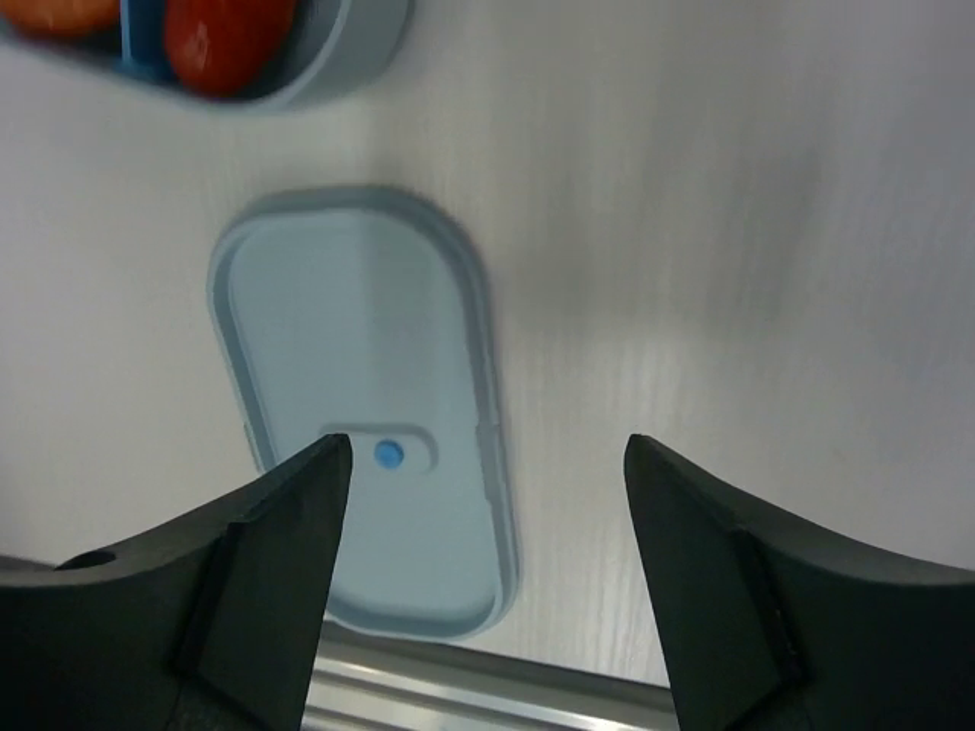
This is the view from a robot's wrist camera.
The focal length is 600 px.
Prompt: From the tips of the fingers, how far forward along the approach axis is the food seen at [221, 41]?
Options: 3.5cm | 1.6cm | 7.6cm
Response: 7.6cm

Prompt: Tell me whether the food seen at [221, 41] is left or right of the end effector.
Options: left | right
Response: left

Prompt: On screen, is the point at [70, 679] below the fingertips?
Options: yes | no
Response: yes

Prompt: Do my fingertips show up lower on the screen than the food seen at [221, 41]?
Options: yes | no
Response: yes

